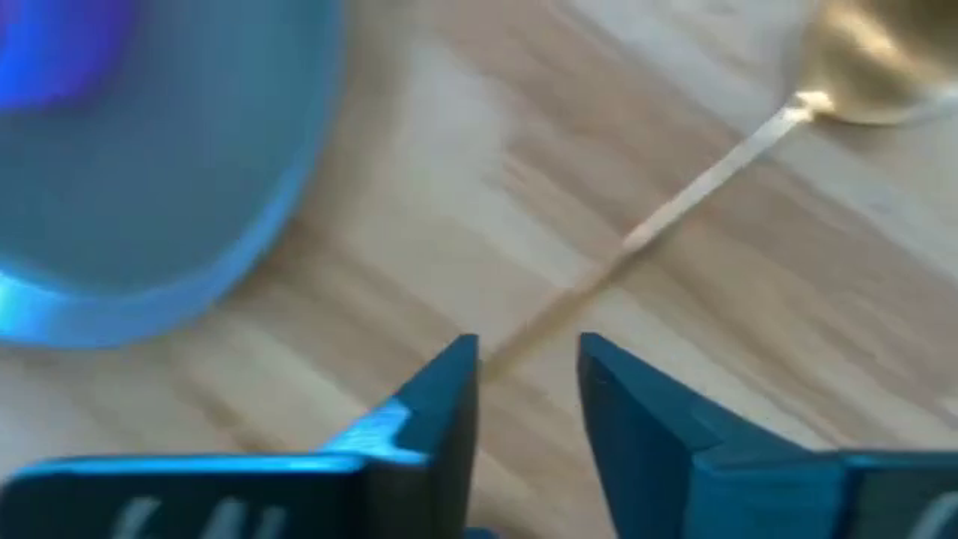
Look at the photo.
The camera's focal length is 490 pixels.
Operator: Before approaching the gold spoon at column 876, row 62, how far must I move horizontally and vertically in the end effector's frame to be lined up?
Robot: right 4.2 inches, up 2.5 inches
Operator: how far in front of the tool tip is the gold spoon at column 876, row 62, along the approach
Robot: about 2.5 inches
